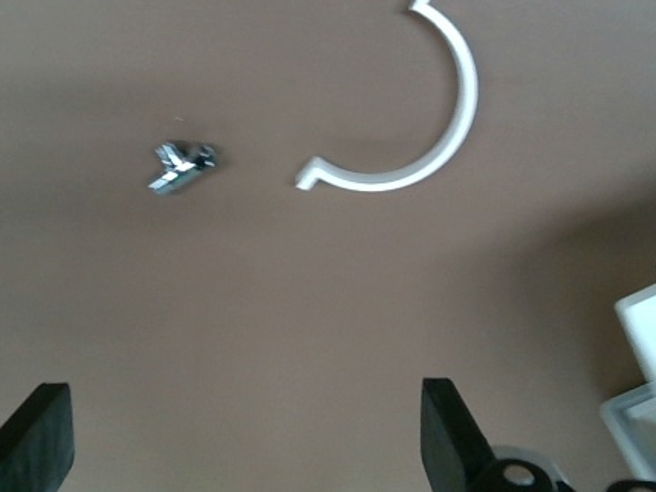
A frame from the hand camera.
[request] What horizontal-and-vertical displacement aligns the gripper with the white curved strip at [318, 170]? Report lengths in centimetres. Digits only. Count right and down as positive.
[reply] 3.6, -3.3
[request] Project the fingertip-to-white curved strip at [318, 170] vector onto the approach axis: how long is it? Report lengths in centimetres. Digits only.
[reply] 33.3
